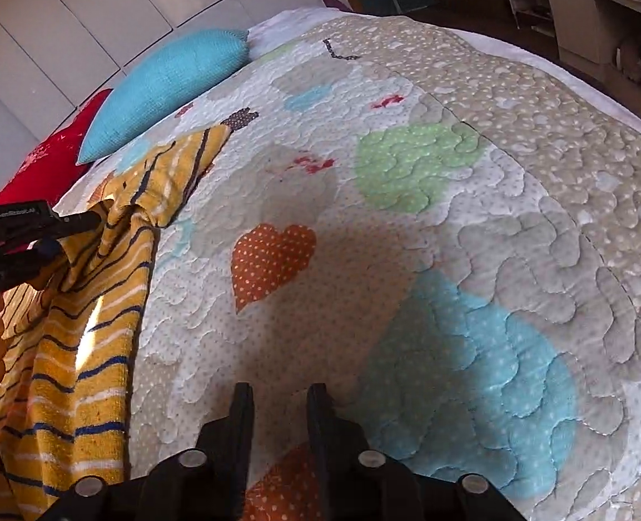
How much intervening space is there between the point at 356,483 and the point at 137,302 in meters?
0.199

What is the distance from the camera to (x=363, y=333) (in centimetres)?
13.4

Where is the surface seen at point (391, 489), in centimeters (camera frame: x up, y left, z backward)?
(-5.0, -1.8, -6.2)

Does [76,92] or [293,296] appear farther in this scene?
[76,92]

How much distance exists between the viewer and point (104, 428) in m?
0.144

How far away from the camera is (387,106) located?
0.789ft

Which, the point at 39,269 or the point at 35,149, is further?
the point at 35,149

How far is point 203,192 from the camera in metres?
0.286

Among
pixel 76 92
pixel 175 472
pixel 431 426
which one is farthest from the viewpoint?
pixel 76 92

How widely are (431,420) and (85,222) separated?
30.1 cm

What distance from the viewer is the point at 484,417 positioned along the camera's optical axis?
0.320 ft

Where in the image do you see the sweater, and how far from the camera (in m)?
(88, 366), 0.181 m

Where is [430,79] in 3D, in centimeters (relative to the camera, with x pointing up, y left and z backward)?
(14.9, -9.3, -24.3)

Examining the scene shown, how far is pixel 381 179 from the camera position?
190mm

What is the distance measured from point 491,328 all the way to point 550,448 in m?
0.050

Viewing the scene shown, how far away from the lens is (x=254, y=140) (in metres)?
0.308

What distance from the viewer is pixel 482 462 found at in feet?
0.290

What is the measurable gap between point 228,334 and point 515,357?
0.132m
